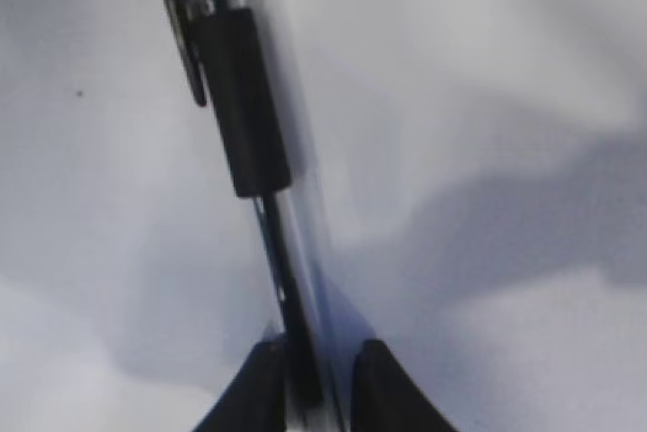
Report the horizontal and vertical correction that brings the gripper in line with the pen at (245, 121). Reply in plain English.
Depth aside, aligning with the pen at (245, 121) needs a move of 1.1 cm left and 4.8 cm up.
